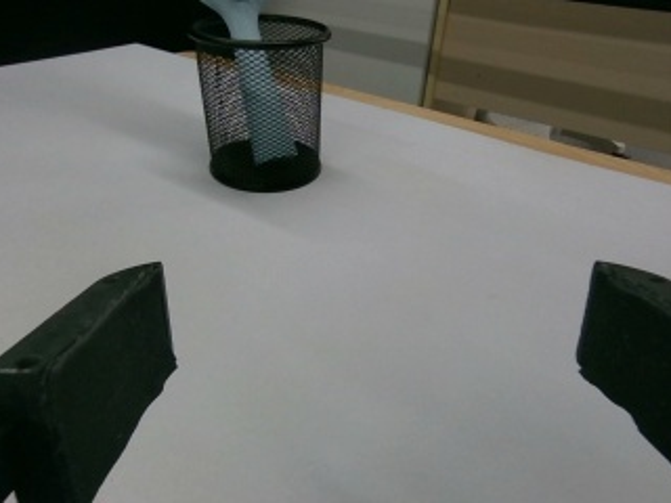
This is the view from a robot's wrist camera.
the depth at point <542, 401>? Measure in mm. 185
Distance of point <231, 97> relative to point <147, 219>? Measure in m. 0.091
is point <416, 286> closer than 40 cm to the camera Yes
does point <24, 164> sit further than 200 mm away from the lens Yes
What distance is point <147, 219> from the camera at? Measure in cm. 27.9
